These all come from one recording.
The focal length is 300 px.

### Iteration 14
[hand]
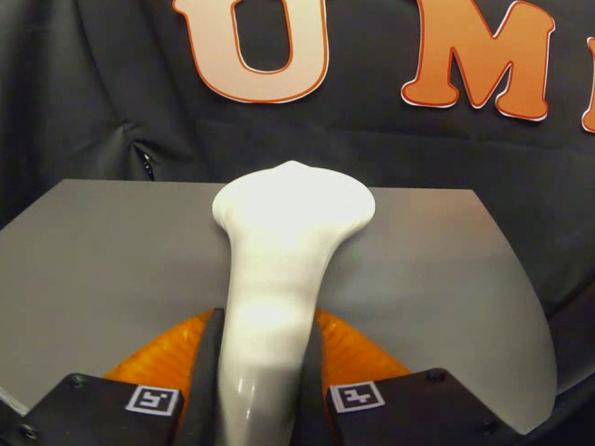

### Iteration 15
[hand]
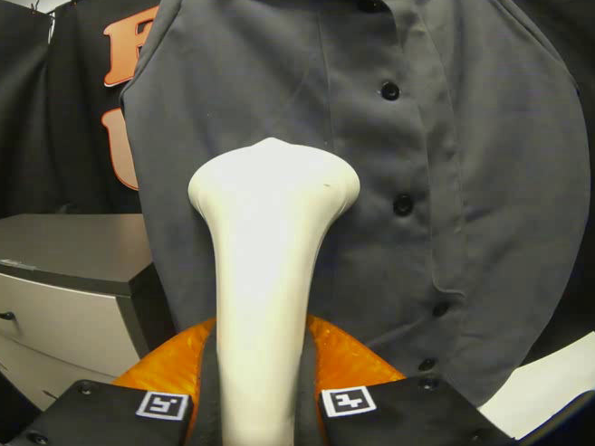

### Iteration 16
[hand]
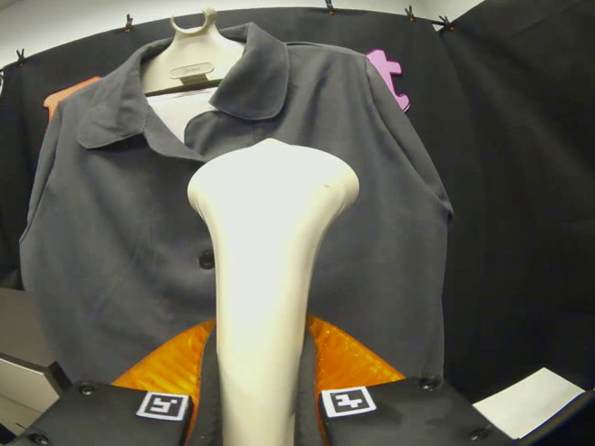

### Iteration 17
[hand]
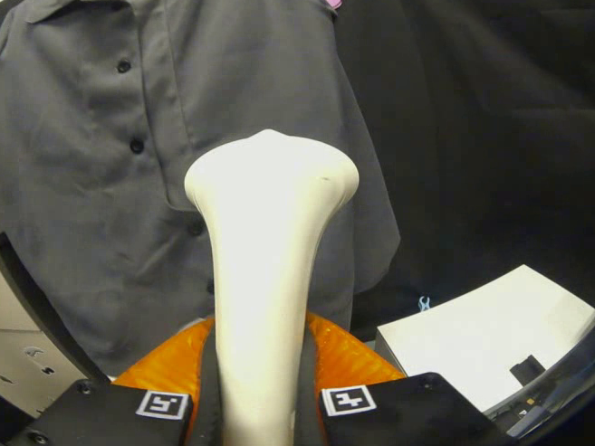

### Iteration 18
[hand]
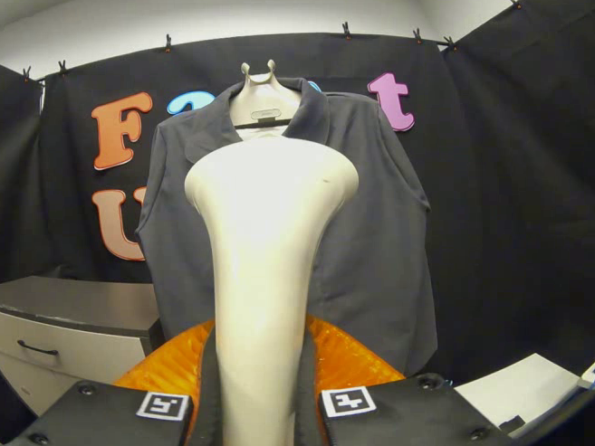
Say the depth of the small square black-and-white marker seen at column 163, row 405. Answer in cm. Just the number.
6.1
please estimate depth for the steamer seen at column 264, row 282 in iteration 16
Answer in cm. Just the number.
11.4
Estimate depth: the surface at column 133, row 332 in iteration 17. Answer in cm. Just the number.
28.7
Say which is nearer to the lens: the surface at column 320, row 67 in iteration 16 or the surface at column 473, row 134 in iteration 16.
surface at column 320, row 67 in iteration 16
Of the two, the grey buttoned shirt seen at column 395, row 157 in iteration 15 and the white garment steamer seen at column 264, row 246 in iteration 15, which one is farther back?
grey buttoned shirt
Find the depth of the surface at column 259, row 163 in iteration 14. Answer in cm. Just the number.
69.3
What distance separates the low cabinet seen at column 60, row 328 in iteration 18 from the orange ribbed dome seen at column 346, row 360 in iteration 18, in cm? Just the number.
54.2
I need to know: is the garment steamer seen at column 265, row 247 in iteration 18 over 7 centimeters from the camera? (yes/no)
Yes
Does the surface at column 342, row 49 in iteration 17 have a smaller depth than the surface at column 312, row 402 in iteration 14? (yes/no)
No
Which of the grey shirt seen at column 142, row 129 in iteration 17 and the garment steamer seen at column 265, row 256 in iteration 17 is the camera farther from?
grey shirt
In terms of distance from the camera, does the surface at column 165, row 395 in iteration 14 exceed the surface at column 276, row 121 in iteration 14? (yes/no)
No
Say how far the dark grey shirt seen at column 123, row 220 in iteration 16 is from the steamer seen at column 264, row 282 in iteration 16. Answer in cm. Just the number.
19.6
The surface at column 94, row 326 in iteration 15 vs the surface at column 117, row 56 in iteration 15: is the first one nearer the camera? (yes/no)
Yes
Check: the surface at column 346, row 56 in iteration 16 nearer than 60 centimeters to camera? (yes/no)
Yes
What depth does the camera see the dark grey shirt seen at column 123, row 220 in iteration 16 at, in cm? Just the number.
24.1
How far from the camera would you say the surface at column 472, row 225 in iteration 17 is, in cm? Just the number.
98.6
